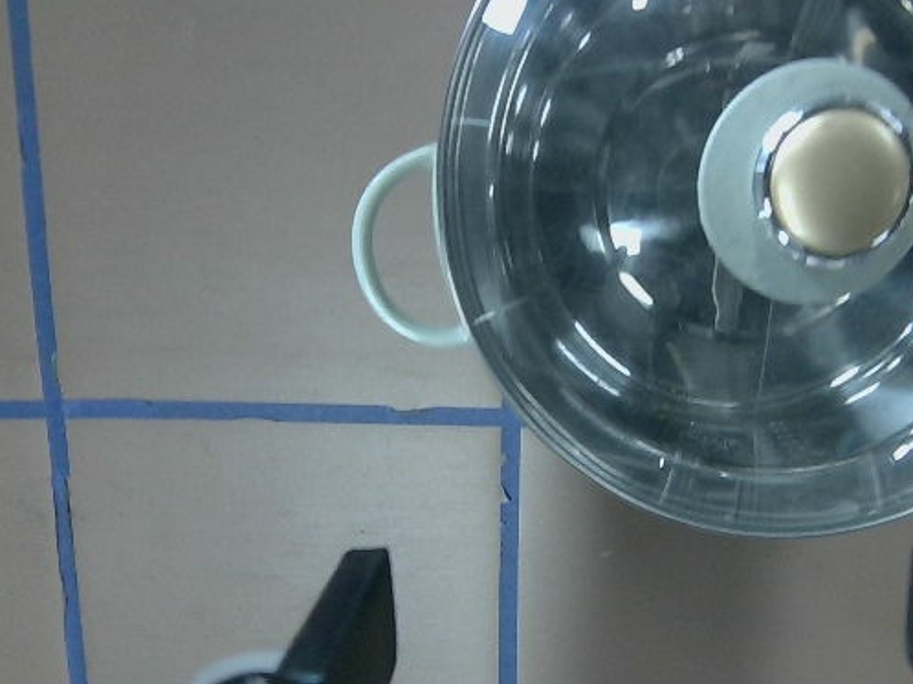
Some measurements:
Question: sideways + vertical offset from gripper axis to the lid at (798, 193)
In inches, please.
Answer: Right: 2 in; up: 3 in

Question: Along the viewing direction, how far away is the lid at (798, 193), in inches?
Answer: 9 in

